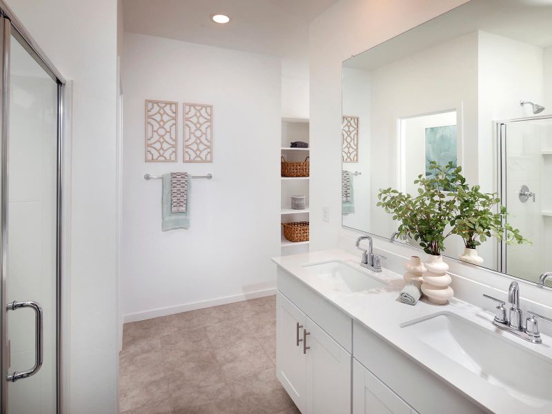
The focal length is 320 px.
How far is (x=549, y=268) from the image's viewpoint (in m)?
1.09

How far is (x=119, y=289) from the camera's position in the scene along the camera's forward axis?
8.45ft

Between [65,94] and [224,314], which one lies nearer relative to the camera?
[65,94]

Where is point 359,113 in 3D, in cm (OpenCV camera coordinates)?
(53, -60, 203)

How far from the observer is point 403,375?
3.22 feet

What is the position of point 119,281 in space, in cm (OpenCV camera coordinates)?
(-120, 57, 242)

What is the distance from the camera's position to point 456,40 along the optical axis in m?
1.38

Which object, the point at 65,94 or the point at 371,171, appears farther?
the point at 371,171

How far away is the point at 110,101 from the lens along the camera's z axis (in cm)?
150

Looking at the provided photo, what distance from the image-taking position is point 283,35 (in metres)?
2.84

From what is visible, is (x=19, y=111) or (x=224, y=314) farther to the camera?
(x=224, y=314)

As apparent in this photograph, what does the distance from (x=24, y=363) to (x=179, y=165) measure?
87.0 inches

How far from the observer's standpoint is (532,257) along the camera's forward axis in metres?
1.14

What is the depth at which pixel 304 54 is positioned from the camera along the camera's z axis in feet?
10.9

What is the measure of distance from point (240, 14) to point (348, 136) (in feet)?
4.37

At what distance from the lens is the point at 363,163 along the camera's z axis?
2014mm

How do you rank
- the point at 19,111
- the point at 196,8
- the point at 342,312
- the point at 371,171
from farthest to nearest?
the point at 196,8, the point at 371,171, the point at 342,312, the point at 19,111

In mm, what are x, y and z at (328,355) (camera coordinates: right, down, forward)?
(227, 649, 1381)

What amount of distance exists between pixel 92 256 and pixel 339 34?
204 centimetres

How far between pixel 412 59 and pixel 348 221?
1023 mm

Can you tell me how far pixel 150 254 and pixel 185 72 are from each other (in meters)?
1.76

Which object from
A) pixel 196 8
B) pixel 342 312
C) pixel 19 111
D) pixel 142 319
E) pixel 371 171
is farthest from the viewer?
pixel 142 319

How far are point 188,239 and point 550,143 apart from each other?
110 inches
